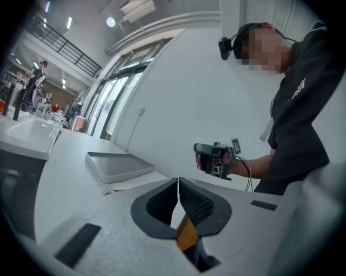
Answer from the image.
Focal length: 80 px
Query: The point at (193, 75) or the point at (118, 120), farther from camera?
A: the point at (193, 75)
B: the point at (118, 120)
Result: B
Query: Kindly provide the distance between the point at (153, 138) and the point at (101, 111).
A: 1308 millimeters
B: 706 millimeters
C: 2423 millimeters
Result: C
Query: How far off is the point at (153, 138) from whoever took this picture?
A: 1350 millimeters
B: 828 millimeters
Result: B
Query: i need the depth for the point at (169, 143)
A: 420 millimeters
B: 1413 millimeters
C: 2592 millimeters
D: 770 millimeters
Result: D
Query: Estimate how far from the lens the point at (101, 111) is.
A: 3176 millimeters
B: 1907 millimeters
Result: B
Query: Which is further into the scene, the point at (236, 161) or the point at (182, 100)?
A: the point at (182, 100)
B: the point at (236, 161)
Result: A
